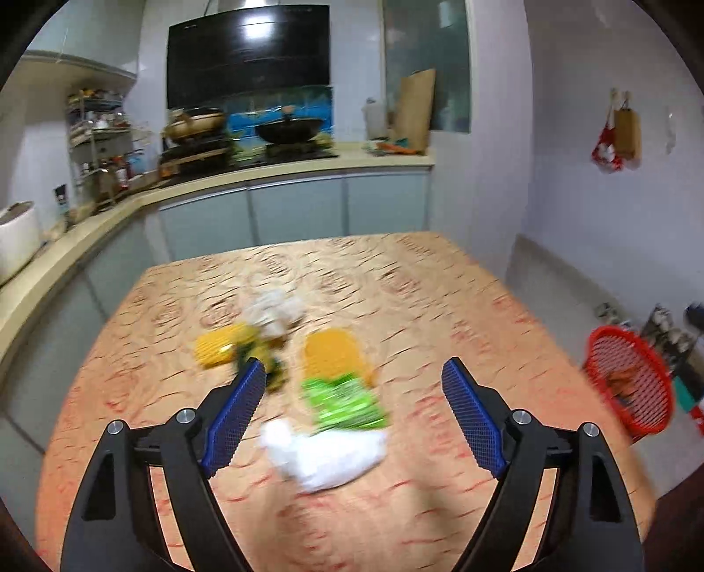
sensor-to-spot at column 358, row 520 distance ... 141 mm
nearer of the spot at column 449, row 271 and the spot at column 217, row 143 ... the spot at column 449, row 271
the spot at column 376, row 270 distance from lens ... 430 mm
